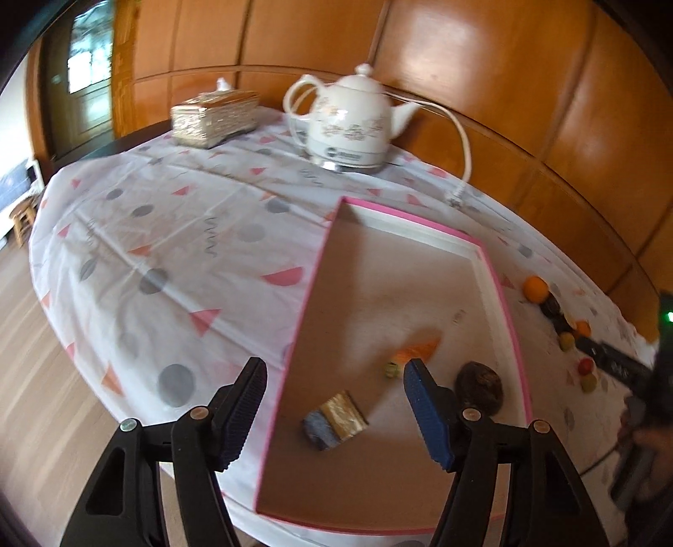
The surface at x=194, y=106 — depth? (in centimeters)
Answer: Approximately 33.7 centimeters.
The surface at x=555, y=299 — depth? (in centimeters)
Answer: Approximately 28.6 centimeters.
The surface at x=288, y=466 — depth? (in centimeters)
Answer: Approximately 12.7 centimeters.
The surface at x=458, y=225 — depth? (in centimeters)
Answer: Approximately 34.9 centimeters.
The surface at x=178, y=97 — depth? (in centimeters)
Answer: Approximately 59.4 centimeters.
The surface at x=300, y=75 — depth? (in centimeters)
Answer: Approximately 45.0 centimeters.
